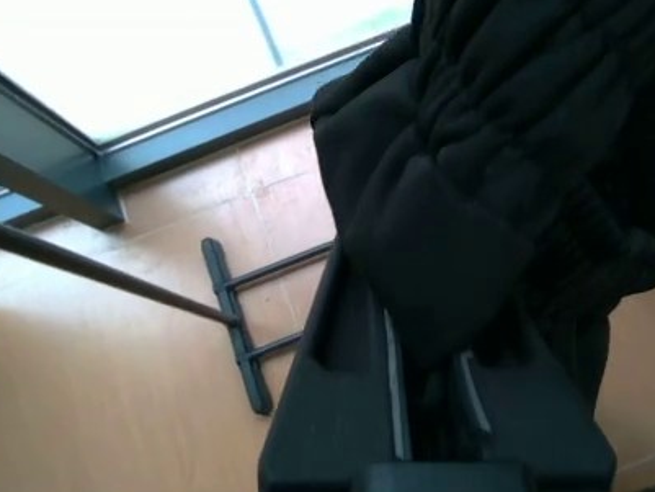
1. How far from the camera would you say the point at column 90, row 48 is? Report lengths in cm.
The point at column 90, row 48 sits about 97.4 centimetres away.
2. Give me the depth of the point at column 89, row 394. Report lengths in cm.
Somewhere near 114.8 centimetres.
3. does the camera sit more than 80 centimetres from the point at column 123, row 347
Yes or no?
Yes.
